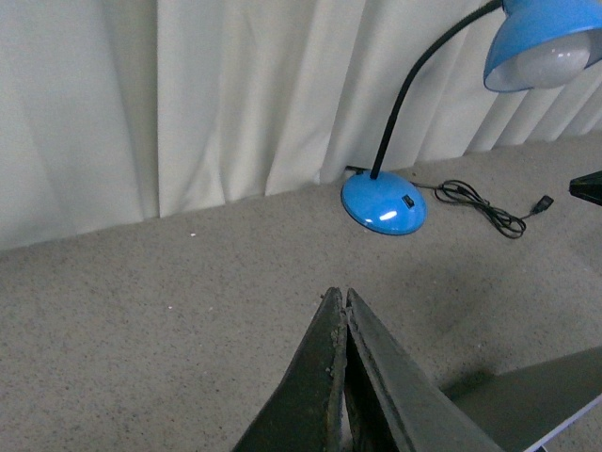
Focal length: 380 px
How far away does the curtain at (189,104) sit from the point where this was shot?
around 0.423m
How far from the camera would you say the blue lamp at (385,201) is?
around 0.581m
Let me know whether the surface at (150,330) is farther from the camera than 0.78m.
no
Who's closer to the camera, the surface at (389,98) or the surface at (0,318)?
the surface at (0,318)
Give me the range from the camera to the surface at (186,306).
around 0.437m
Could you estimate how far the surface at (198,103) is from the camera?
around 0.432m
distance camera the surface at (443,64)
around 0.560m
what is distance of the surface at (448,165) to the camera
around 0.740m
